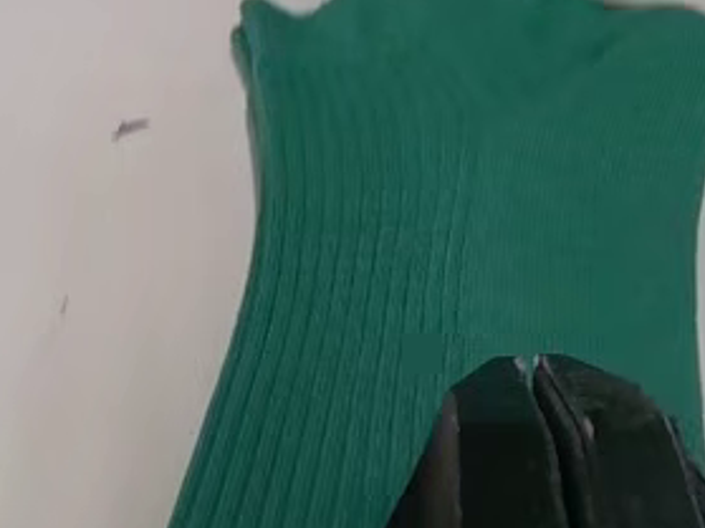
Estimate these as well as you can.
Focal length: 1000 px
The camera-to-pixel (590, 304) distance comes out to 16 centimetres.
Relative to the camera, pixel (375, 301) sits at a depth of 17 centimetres.
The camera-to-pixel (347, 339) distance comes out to 16 centimetres.
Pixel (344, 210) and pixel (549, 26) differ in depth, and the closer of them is pixel (344, 210).
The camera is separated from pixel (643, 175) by 19 centimetres.
